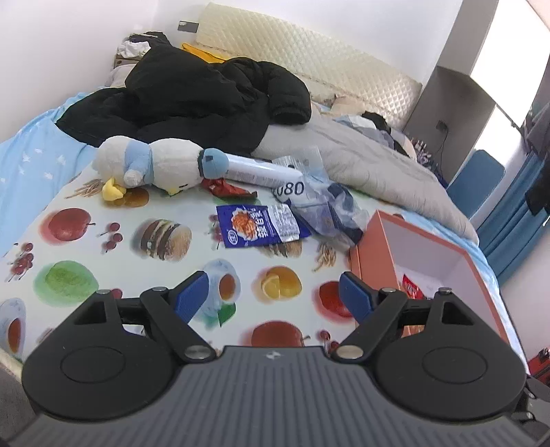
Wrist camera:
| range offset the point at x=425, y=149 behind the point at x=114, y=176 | 155.9cm |
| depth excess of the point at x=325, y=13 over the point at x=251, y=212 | 95.0cm |
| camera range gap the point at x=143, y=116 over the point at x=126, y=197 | 14.2cm |
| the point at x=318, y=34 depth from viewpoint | 153.0cm |
